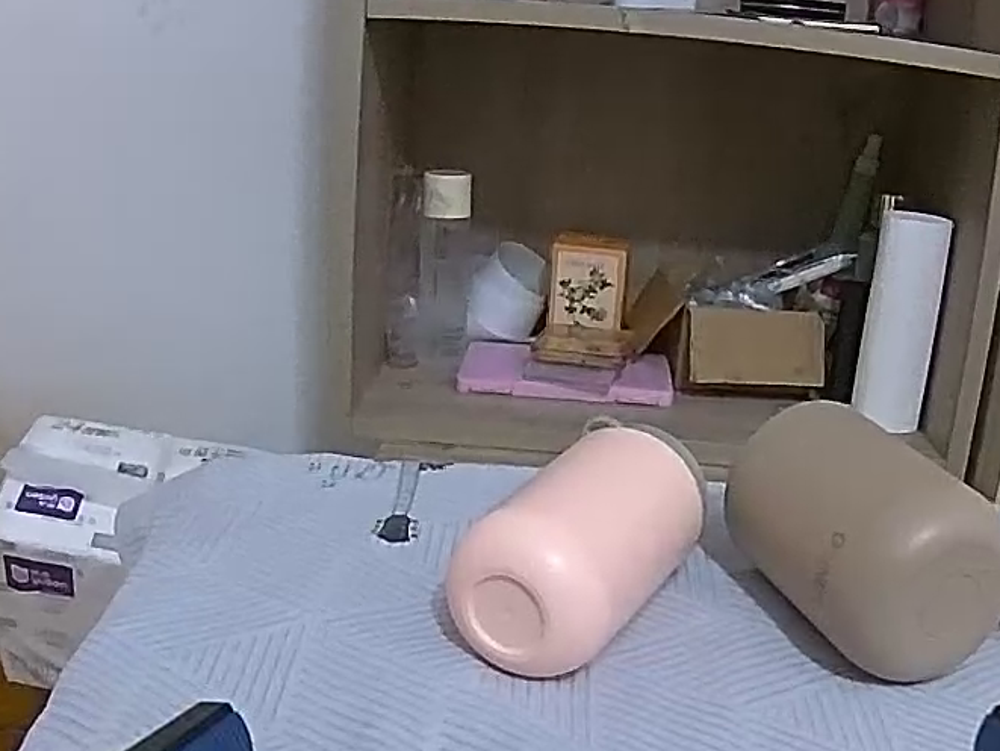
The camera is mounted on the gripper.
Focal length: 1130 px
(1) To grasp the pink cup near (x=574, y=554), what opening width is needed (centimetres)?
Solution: 6.0
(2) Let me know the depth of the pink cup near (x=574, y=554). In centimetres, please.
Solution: 36.5
